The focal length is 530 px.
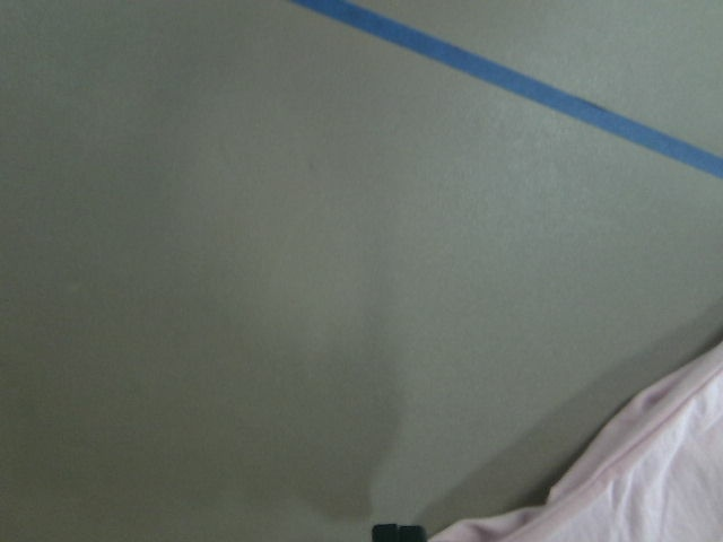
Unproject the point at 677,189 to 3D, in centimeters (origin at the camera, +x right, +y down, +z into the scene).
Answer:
(13.0, -3.5, 21.6)

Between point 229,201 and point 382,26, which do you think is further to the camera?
point 382,26

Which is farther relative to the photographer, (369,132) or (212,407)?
(369,132)

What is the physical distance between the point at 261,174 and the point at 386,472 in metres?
0.110

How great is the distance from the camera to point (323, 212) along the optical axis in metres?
0.186

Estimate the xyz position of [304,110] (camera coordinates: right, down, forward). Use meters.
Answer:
(-0.021, -0.059, 0.190)

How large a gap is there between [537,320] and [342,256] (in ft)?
0.248

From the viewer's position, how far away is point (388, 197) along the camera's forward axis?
191mm

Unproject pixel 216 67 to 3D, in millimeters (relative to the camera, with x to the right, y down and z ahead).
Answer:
(-52, -73, 186)

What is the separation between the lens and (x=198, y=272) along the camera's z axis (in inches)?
6.85

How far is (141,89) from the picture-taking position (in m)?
0.180

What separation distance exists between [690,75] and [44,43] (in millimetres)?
254

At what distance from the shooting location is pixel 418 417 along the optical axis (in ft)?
0.588

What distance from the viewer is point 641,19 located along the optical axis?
225mm

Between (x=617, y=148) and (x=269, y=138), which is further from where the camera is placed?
(x=617, y=148)

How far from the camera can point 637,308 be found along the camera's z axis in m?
0.202

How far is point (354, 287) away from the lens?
7.20 inches

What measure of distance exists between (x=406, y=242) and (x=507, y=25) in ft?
0.337

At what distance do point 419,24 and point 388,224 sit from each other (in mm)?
82

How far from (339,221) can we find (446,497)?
101mm

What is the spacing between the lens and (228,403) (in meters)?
0.170
